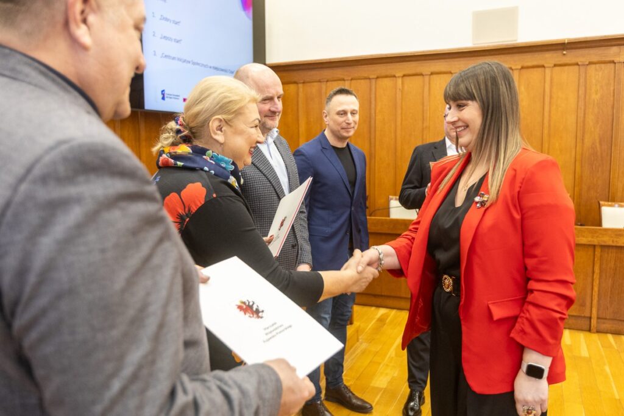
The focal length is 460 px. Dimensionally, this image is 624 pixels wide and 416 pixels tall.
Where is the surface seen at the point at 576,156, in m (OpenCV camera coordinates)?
(2.68, -0.52, 4.66)

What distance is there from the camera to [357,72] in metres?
5.39

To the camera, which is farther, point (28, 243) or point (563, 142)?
point (563, 142)

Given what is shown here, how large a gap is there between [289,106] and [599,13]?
3405 mm

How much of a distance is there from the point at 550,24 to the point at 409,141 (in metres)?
1.82

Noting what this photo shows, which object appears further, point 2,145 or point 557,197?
point 557,197

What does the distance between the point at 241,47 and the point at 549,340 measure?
4204 mm

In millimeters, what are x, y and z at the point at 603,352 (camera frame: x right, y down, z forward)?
(2287, 1133, 3600)

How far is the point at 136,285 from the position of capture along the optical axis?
54 cm

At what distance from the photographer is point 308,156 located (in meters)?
3.13

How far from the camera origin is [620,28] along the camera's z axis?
4.47 metres

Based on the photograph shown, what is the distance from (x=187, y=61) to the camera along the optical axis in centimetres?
382

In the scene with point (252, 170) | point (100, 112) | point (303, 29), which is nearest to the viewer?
point (100, 112)

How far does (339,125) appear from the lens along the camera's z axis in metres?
3.27

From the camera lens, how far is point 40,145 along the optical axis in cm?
51

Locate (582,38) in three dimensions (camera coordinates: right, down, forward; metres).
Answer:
(2.64, -1.66, 4.48)

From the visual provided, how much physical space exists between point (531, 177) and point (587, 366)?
268 centimetres

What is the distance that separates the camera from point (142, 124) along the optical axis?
3.63m

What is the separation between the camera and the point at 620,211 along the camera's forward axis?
4184mm

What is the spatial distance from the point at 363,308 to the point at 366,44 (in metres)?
3.04

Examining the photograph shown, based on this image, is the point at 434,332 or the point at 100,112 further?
the point at 434,332

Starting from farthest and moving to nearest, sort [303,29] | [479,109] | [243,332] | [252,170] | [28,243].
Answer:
[303,29], [252,170], [479,109], [243,332], [28,243]

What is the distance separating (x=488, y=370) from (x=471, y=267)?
335 millimetres
